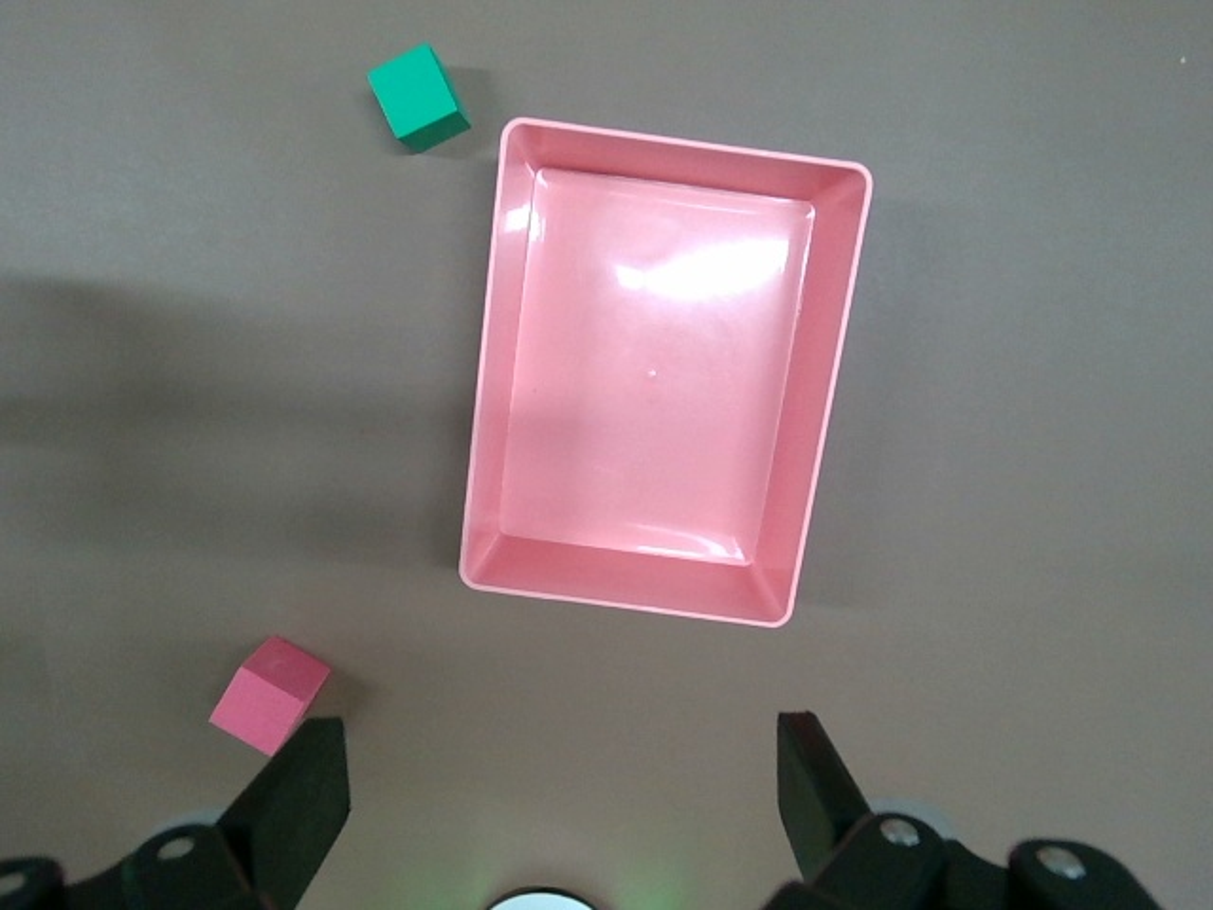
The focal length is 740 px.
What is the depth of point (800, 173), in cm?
50.4
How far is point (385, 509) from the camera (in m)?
0.624
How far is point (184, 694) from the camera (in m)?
0.662
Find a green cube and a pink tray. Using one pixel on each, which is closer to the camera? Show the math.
Green cube: at (414, 93), depth ≈ 51.1 cm
Pink tray: at (671, 275), depth ≈ 58.0 cm
Compare the depths: 51.1 < 58.0
Closer to the camera: green cube
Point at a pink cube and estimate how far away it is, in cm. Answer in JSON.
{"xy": [268, 700], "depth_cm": 59.7}
